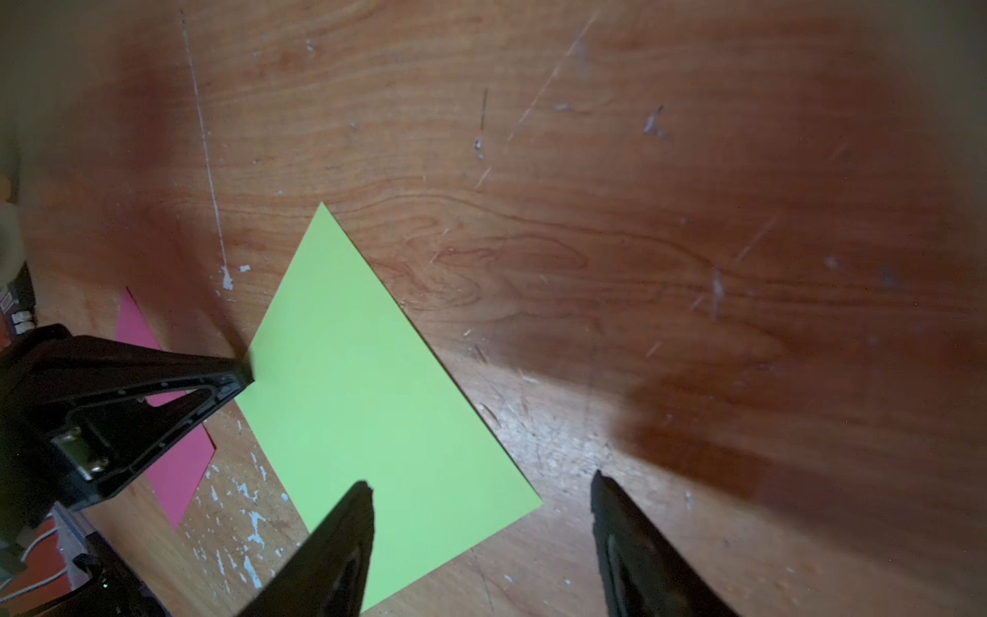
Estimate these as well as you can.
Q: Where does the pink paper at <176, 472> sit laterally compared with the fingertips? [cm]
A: left by 25.6 centimetres
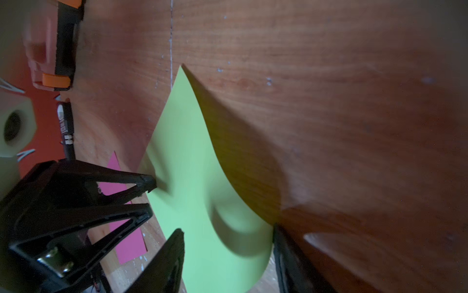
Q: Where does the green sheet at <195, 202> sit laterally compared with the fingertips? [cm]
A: left by 3.0 centimetres
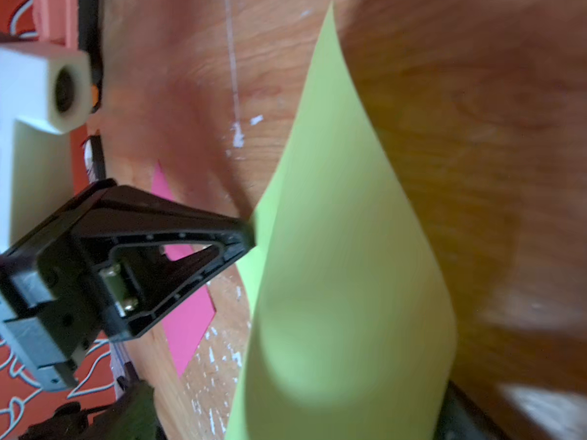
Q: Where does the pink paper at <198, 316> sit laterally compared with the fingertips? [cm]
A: left by 7.8 centimetres
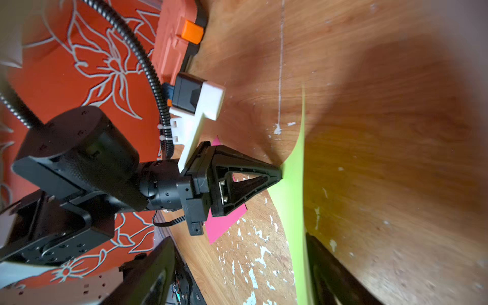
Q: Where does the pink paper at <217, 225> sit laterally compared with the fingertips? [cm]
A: left by 4.3 centimetres
